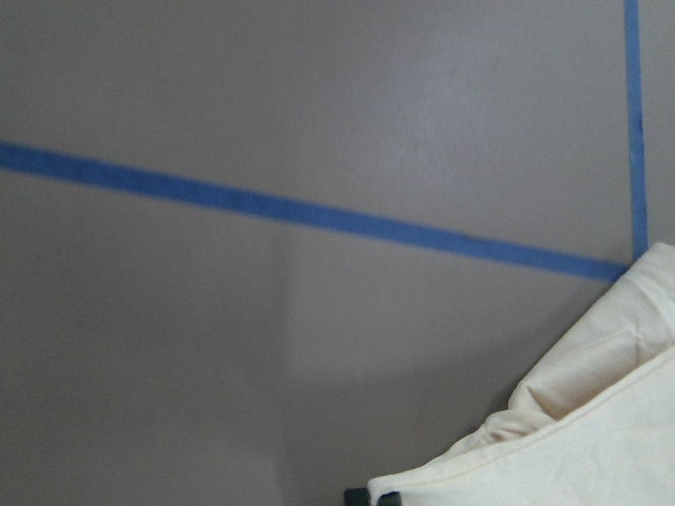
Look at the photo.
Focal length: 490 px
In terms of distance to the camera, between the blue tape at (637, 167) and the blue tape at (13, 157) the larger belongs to the blue tape at (637, 167).
